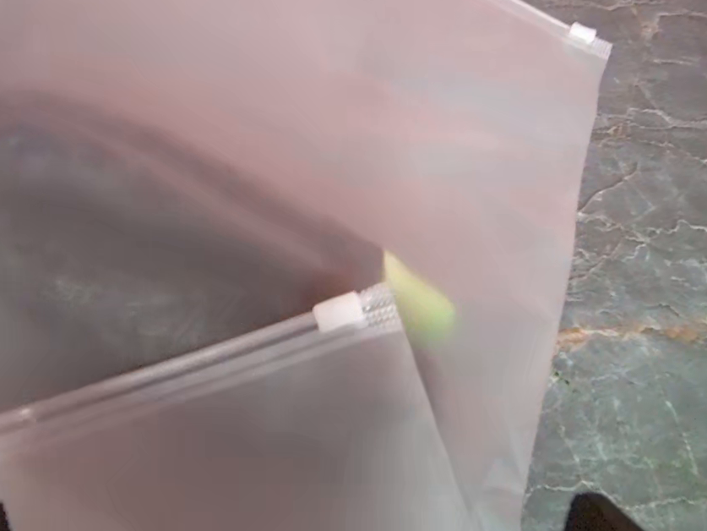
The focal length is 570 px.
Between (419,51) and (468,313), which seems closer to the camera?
(468,313)

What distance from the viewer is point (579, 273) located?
0.229 metres

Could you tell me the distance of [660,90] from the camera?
0.946 ft

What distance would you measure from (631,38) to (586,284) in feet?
0.489

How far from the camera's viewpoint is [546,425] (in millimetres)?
200

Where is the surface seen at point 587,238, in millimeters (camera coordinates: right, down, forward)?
(91, -11, 238)

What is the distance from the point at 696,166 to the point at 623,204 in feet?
0.158

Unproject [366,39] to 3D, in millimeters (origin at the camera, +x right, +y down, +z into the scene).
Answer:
(5, -98, 256)

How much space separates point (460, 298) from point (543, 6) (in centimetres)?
17.4

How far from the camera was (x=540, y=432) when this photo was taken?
198 millimetres

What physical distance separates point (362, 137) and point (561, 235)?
85 mm

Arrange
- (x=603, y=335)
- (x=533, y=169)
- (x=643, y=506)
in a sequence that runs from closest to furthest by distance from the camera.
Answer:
1. (x=643, y=506)
2. (x=603, y=335)
3. (x=533, y=169)

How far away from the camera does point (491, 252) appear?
0.222m

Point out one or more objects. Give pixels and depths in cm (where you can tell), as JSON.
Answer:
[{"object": "dark eggplant", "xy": [133, 234]}, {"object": "frosted zip-top bag", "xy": [272, 51], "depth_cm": 24.1}]

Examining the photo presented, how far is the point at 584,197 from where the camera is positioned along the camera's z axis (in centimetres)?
24.7

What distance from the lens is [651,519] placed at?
0.640 ft

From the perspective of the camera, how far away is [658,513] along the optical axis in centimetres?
19.6
